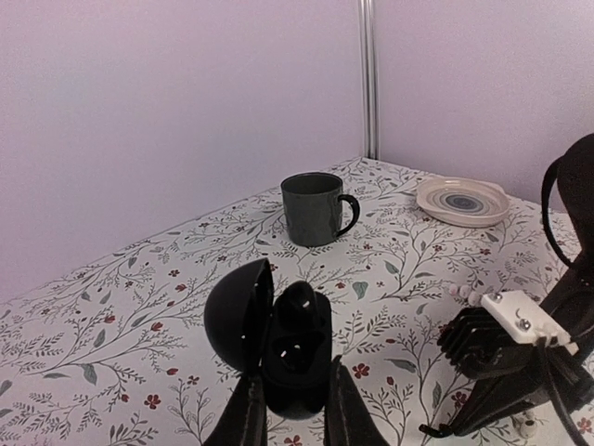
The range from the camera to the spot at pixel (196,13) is 18.0 in.
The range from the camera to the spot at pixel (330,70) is 27.7 in.
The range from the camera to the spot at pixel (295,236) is 18.4 in.
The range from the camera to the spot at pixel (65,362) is 10.8 in.
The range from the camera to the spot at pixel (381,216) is 21.2 in.
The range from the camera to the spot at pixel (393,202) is 23.0 in.
